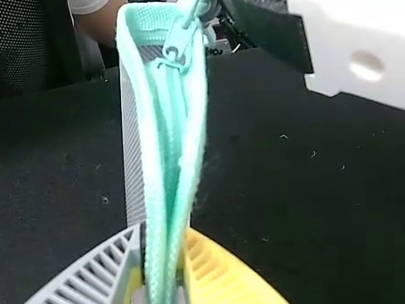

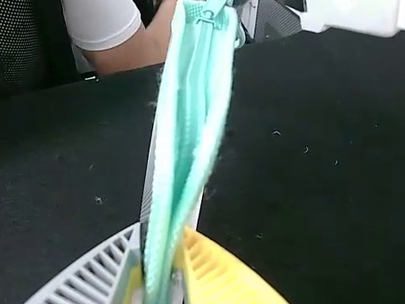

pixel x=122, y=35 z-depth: 0.490 meters
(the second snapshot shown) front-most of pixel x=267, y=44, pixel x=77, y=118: pixel x=77, y=118
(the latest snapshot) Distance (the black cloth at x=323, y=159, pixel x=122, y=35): 0.280 meters
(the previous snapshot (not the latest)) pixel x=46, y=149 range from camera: 0.362 meters
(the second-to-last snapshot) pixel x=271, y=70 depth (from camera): 0.446 meters
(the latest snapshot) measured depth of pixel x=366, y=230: 0.318 meters
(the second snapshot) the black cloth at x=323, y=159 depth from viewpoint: 0.365 meters
